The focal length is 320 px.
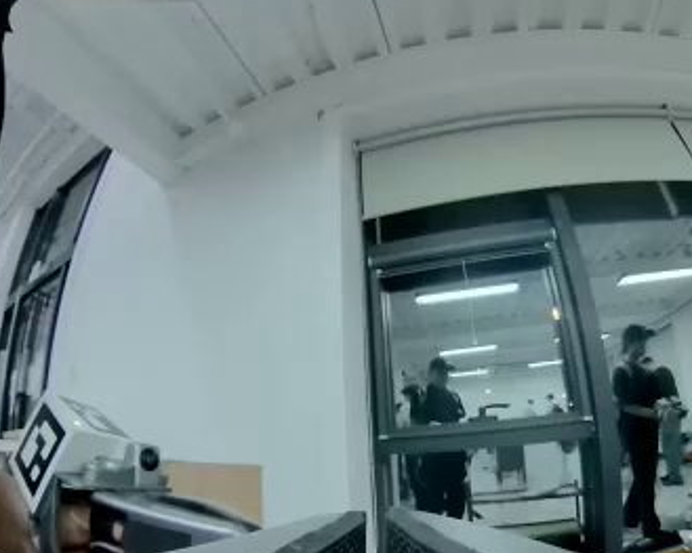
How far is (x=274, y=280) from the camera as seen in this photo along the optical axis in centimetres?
136.6

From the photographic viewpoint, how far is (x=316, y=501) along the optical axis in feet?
2.927

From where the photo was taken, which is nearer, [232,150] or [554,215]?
[554,215]

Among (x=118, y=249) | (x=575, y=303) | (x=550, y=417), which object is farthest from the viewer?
(x=118, y=249)

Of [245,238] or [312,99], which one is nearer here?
[245,238]

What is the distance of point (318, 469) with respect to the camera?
941 mm

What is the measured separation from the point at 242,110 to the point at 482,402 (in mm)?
2177

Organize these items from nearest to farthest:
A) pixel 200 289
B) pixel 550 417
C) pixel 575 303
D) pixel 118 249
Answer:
pixel 550 417 → pixel 575 303 → pixel 200 289 → pixel 118 249

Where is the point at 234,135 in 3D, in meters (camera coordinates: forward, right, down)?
(1.939, -0.677, -0.883)

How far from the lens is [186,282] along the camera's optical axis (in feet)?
5.247

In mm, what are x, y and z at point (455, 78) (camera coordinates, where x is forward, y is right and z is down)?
(1551, 535, -1045)

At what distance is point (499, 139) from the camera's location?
1.579 metres

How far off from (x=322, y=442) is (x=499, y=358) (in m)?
0.876

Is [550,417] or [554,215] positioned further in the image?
[554,215]

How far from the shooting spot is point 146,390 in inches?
55.33

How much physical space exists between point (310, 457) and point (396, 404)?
530 millimetres

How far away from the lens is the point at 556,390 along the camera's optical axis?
114.8cm

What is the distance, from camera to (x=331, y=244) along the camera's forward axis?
4.403ft

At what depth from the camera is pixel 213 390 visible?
123.8 cm

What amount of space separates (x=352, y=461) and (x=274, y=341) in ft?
1.810

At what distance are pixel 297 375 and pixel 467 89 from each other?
1595 millimetres

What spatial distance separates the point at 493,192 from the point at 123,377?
6.986 ft

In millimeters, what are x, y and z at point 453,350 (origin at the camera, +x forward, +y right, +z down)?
(1407, 503, 331)
